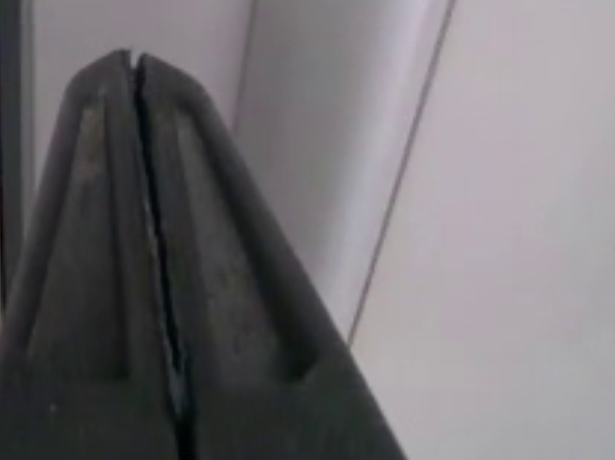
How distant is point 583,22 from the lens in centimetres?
44.5

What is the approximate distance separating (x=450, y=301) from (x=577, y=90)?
13.8cm

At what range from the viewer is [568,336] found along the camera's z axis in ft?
1.949

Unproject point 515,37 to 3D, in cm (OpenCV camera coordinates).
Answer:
(8.2, -8.1, 44.3)

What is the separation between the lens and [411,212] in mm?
506

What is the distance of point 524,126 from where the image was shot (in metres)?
0.479

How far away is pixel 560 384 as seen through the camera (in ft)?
2.052

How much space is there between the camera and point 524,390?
0.625 metres

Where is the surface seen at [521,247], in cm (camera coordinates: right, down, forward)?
(9.9, 0.7, 53.7)

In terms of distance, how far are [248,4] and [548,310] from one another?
0.302 meters

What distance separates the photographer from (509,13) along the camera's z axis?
0.434 meters

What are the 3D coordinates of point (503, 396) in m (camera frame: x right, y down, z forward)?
(0.103, 0.093, 0.625)

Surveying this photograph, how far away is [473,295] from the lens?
557 mm

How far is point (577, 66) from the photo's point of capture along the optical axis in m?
0.461
